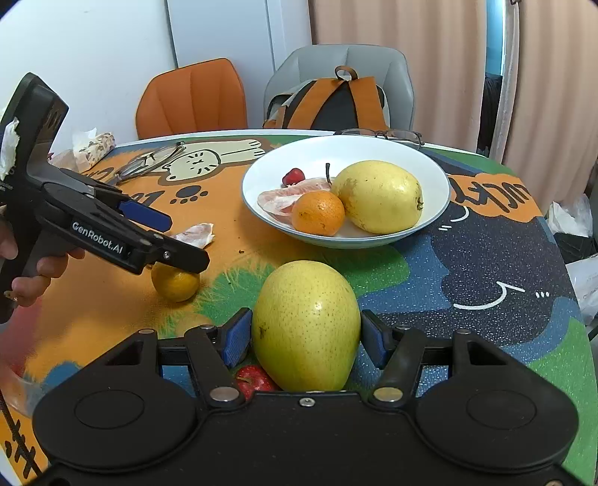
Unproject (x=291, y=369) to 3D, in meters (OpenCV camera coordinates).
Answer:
(-0.006, 0.052, 0.110)

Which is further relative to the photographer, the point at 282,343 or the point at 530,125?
the point at 530,125

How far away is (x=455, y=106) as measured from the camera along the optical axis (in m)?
1.170

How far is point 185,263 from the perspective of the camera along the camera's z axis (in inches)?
7.37

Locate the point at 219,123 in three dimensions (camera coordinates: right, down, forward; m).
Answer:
(-0.346, -0.493, 0.999)

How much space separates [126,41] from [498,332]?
4.404 ft

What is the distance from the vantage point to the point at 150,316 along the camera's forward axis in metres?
0.199

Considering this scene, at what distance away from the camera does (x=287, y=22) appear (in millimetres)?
842

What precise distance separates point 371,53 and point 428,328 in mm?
816

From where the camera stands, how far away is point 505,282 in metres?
0.194

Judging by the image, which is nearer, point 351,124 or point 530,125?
point 351,124

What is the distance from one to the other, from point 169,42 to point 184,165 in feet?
3.419

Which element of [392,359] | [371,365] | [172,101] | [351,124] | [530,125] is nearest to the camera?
[392,359]

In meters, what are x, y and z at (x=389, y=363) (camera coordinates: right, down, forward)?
(0.023, 0.032, 0.070)

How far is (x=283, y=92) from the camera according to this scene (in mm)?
772

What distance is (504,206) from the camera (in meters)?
0.275

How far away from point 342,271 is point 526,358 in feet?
0.539

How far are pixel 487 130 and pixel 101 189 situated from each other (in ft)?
5.624

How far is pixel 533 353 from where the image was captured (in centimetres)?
14.2

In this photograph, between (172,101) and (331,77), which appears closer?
(331,77)

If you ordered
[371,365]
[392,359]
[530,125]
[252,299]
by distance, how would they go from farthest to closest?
[530,125] → [252,299] → [371,365] → [392,359]

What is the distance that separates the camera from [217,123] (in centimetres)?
100.3

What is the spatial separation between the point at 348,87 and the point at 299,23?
0.672m
